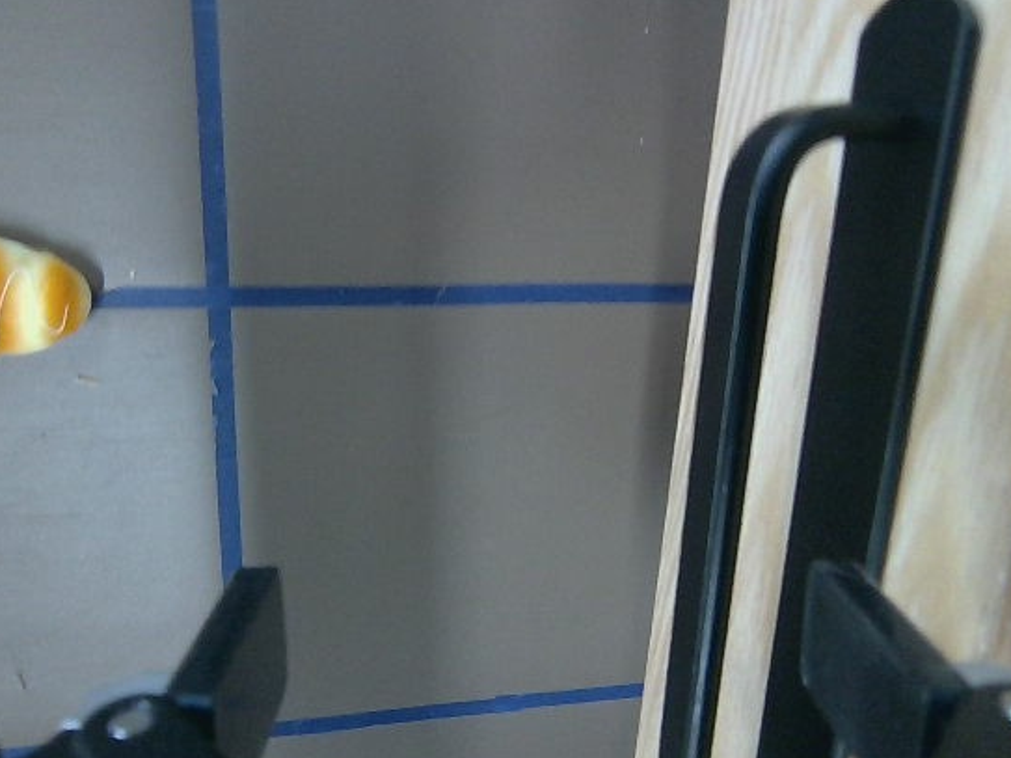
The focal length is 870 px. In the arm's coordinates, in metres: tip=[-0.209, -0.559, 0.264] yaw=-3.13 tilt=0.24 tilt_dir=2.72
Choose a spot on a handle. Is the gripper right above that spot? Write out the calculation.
Handle: at (898, 125)
Where the gripper would land: (396, 296)
Gap right in the picture ≈ 0.084 m
Gap up in the picture ≈ 0.078 m
Picture right, in the arm's axes = (cos(yaw), sin(yaw)) = (cos(-3.13), sin(-3.13)) = (-1.000, -0.012)
Picture up, in the arm's axes = (-sin(yaw), cos(yaw)) = (0.012, -1.000)
Move = gap right · picture right + gap up · picture up = 0.084 · (-1.000, -0.012) + 0.078 · (0.012, -1.000) = (-0.083, -0.079) m
Target = tip + move = (-0.209, -0.559) + (-0.083, -0.079) = (-0.292, -0.638) m
Distance to move = √((-0.083)² + (-0.079)²) = 0.115 m
Lined up (within 0.02 m)? 0.115 ≥ 0.02, so no
